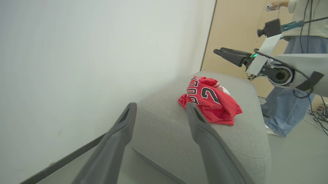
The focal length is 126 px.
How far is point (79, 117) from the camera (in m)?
0.623
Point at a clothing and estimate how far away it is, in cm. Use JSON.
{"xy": [210, 99], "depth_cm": 42.4}
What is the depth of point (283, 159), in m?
0.771
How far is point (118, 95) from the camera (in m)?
0.800
